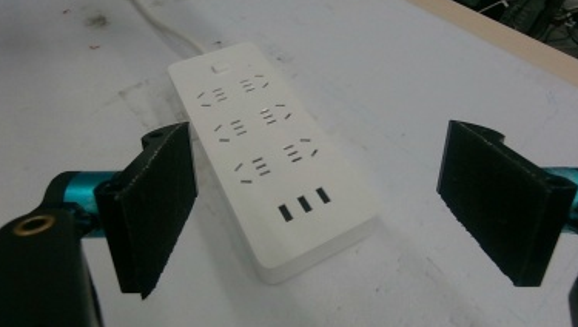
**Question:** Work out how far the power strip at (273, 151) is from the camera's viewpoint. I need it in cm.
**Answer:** 24 cm

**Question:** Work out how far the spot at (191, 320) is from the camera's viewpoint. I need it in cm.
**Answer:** 20 cm

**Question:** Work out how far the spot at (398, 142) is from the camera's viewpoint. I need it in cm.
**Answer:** 29 cm

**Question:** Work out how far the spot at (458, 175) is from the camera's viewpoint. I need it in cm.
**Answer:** 10 cm

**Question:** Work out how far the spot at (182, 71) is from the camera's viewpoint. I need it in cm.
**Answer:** 30 cm

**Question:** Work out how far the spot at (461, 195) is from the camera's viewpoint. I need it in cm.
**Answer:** 10 cm

